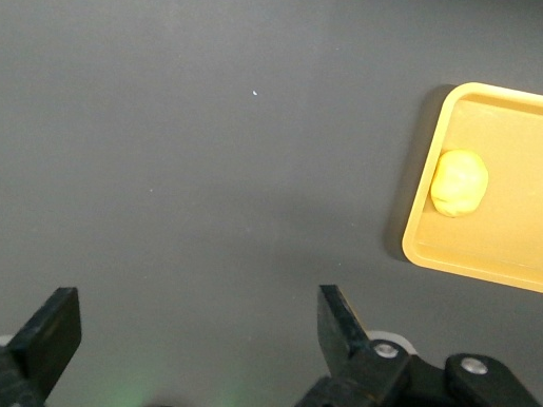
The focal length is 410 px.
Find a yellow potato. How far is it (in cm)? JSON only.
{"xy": [460, 179], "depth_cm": 53.4}
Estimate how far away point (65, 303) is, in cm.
13.8
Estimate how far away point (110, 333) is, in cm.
67.7
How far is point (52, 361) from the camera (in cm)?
12.7
